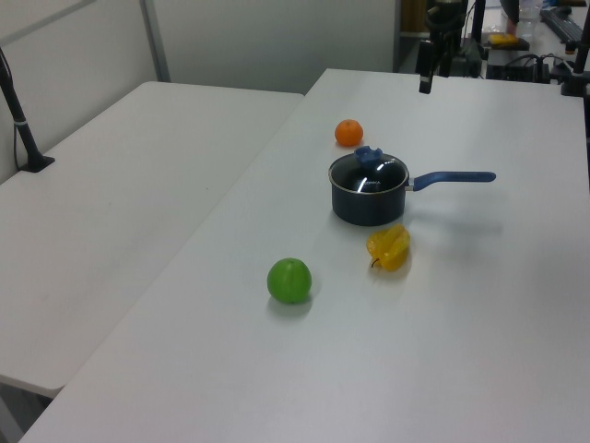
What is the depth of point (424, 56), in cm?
100.8
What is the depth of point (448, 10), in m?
0.979
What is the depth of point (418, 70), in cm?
102.6
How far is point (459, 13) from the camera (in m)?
0.985
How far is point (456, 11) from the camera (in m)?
0.981
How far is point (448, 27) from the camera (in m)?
0.997
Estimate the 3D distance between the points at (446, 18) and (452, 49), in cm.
9.1
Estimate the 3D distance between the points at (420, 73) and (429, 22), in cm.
8.9
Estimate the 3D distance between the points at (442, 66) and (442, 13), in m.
0.151
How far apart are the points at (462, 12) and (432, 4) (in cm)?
5.3
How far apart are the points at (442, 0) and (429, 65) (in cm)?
11.1
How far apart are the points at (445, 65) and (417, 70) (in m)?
0.121
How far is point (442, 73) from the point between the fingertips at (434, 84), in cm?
4.4
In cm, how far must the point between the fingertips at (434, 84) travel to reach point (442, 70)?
4.5
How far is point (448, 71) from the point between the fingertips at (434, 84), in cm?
4.6
